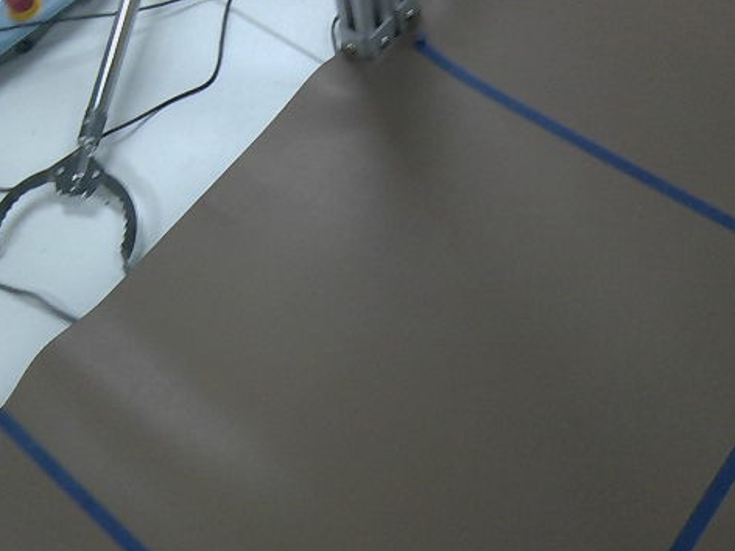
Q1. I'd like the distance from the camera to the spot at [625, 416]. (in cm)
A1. 44.2 cm, roughly.

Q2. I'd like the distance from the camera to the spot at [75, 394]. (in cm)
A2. 49.1 cm, roughly.

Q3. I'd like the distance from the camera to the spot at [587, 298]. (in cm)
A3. 47.8 cm, roughly.

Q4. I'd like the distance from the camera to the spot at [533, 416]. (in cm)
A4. 44.9 cm, roughly.

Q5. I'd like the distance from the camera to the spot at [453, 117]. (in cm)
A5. 55.1 cm, roughly.

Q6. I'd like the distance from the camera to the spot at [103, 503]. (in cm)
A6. 45.7 cm, roughly.

